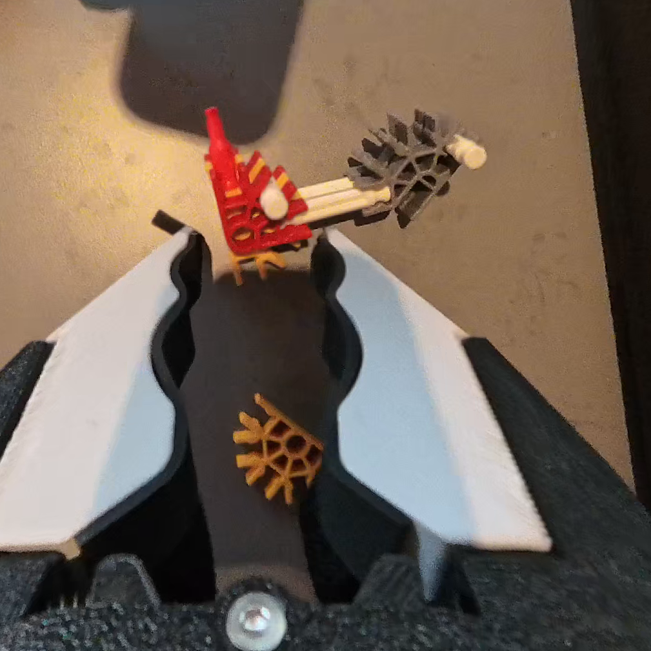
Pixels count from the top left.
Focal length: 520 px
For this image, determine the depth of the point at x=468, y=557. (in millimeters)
Depth: 66mm.
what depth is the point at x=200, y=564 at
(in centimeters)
The depth is 17.0cm.
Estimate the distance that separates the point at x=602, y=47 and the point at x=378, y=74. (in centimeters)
About 6.8cm apart.
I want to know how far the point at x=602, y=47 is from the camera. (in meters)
About 0.163m from the camera.
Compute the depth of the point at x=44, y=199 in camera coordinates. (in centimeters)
I'd say 14.2cm.
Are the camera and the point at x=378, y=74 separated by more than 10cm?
Yep
